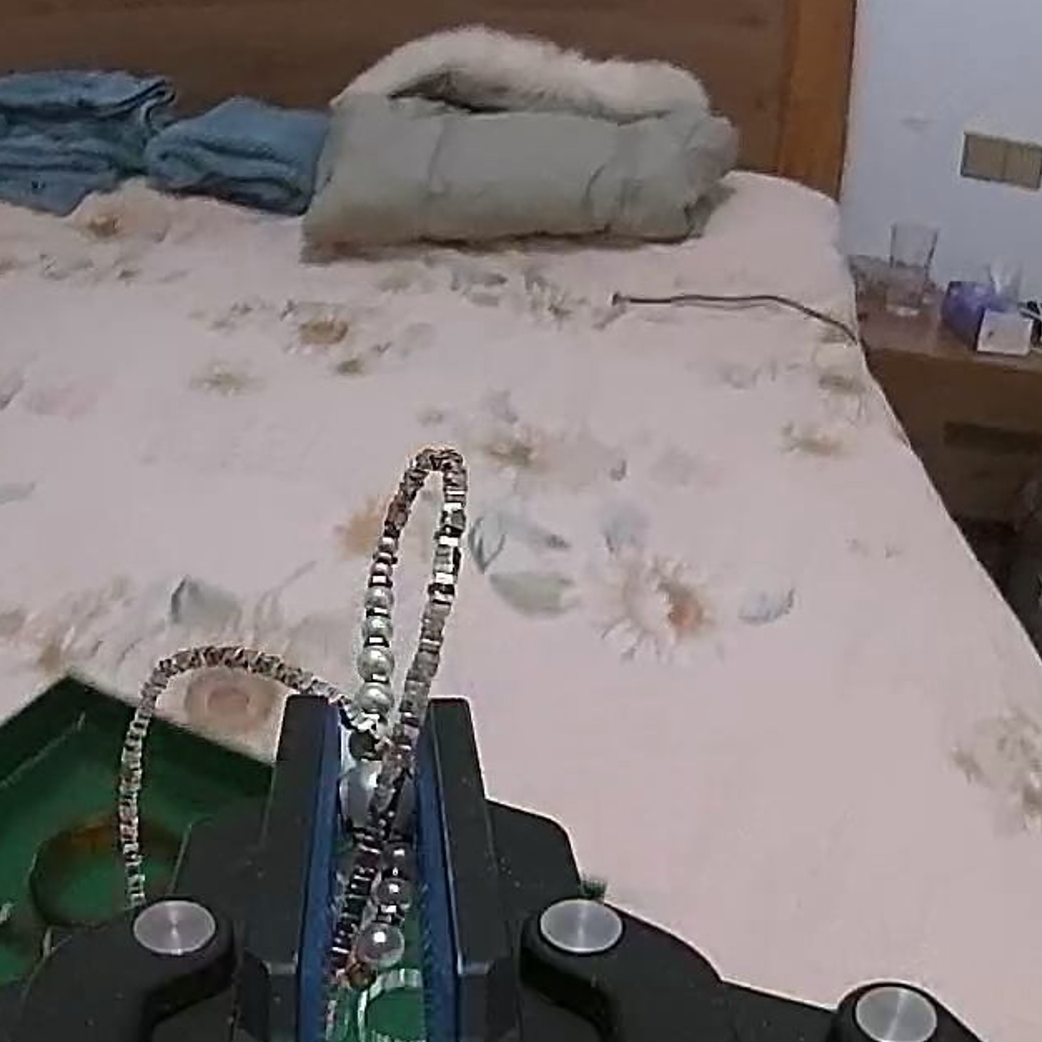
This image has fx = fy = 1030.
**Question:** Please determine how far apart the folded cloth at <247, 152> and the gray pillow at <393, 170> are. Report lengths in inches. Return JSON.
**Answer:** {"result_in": 12.1}

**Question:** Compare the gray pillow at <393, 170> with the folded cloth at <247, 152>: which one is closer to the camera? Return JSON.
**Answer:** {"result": "gray pillow"}

